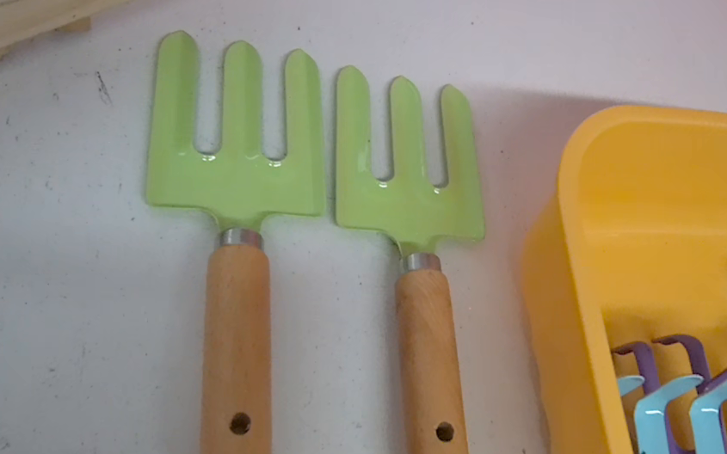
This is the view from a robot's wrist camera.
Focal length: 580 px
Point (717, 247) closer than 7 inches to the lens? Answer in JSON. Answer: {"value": false}
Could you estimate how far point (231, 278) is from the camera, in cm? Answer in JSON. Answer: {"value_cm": 21.2}
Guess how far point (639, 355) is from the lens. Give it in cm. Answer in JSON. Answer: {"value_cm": 22.9}
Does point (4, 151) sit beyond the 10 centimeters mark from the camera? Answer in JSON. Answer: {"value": true}
